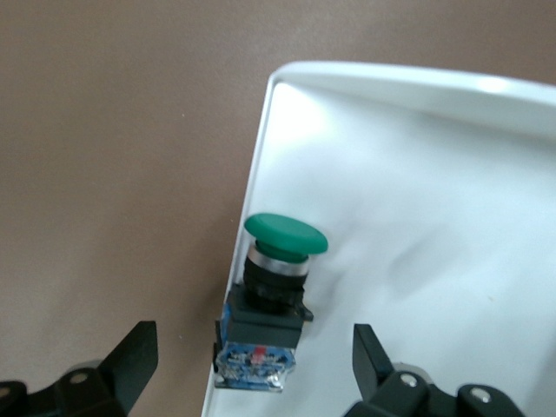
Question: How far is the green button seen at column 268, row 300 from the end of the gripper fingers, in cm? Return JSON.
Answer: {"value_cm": 1.7}

